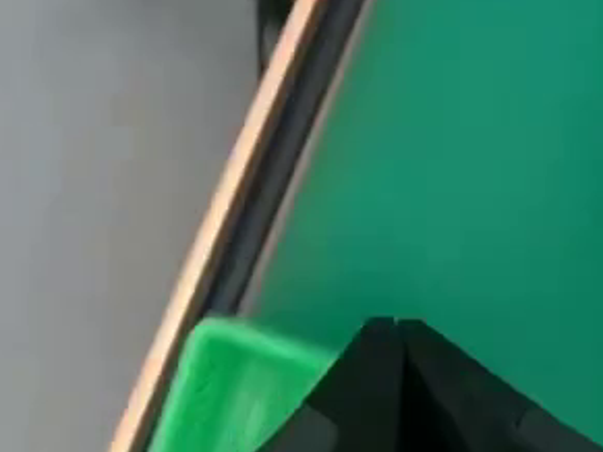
Looking at this photo, is the spot at pixel (73, 347) or the spot at pixel (409, 289) farther from where the picture was taken?

The spot at pixel (73, 347) lies farther out.

What's the depth to the spot at pixel (286, 171)?

Roughly 0.308 m.

What distance is the spot at pixel (359, 131) from the camera at?

It's about 0.320 m away.

Is the spot at pixel (494, 424) at less than 0.1 m from the camera? Return a boolean.

true

which is nearer, the spot at pixel (9, 258) or the spot at pixel (413, 3)

I'd say the spot at pixel (413, 3).

